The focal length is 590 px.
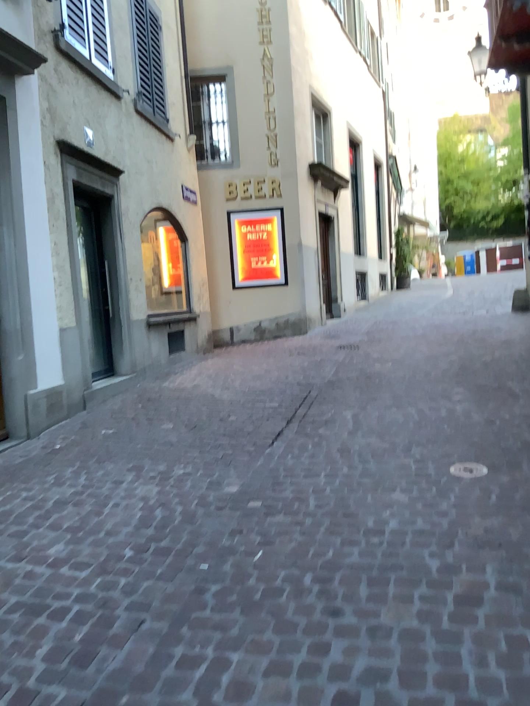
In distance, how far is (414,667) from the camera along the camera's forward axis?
180 centimetres

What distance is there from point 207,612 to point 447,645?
872 mm

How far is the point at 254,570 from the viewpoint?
249cm

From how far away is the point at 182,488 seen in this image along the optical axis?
137 inches

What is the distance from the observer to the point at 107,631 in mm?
2139

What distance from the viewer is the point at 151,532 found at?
294 cm

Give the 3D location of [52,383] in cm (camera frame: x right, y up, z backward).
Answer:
(-174, -31, -483)

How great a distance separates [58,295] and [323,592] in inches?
144

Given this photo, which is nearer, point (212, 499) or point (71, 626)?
point (71, 626)

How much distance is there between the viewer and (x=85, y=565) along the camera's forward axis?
2615 mm

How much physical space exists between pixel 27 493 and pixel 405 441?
241cm

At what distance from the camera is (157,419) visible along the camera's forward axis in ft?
15.9

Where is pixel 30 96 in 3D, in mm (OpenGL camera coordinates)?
(-1766, 1883, -4441)

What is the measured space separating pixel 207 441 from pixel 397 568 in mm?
2180

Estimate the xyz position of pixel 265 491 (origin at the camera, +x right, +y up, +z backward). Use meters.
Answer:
(0.01, -0.83, -3.36)

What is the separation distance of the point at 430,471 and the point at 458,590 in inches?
49.1

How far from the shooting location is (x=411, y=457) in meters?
3.67

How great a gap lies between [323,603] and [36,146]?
12.9 feet

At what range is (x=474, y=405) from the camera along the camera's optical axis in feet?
14.5
